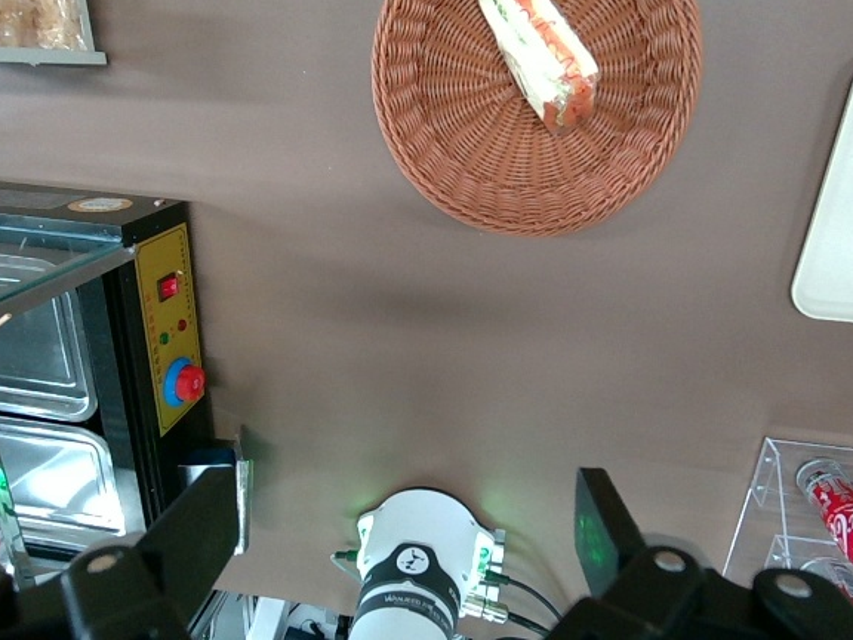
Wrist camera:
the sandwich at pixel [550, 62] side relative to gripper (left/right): Right.
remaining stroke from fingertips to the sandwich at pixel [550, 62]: 32.2 centimetres.
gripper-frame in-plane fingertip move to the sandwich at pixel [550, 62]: 9.0 centimetres right, 18.2 centimetres up.
